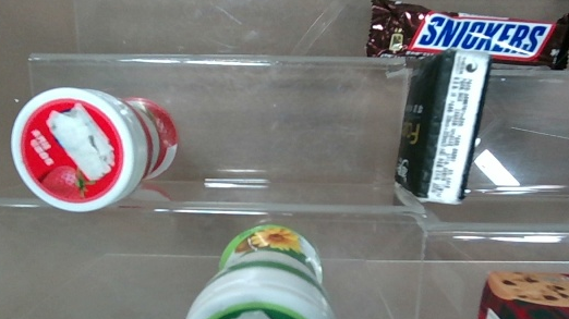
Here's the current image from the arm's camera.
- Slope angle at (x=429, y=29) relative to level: 9°
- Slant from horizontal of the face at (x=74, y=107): 7°
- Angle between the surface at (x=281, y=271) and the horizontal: 86°
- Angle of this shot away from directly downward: 6°
